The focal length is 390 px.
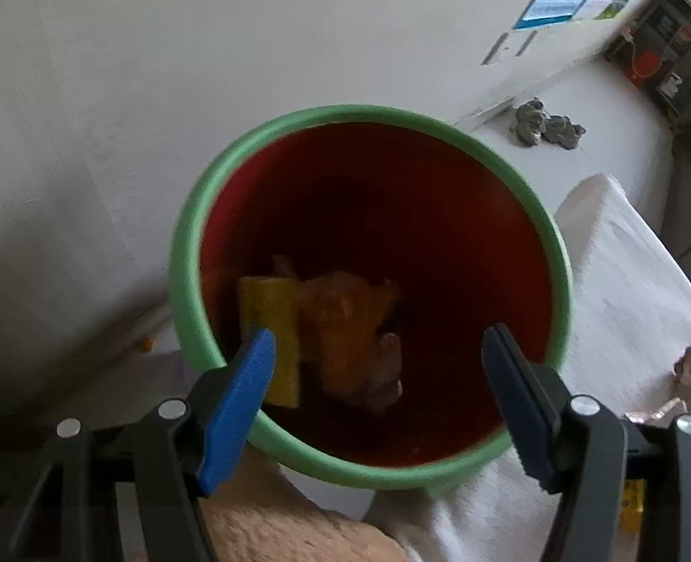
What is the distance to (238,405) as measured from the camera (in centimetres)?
9.0

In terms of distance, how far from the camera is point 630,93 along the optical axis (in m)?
1.586

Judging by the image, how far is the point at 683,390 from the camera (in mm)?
253

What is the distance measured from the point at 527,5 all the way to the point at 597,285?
0.538 m

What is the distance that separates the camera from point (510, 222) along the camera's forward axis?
0.265 metres

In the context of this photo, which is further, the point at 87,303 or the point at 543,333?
the point at 87,303

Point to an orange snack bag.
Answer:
(346, 328)

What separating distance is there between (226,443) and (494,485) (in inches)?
7.44

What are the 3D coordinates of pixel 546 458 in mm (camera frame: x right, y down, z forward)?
(40, 38, 66)

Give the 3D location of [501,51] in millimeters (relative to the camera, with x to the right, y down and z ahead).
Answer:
(301, -445, 615)

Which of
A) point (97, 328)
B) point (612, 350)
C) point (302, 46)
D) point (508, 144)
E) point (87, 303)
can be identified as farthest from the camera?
point (508, 144)

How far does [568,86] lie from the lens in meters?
1.300

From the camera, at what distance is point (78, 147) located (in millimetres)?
220

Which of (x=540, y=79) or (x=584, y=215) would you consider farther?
(x=540, y=79)

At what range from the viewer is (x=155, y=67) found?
0.214 m

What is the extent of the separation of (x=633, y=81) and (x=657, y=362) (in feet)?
7.966

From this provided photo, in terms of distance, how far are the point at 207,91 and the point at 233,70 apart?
0.027 meters

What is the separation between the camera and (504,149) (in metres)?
0.991

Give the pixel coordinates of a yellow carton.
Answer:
[270,315]
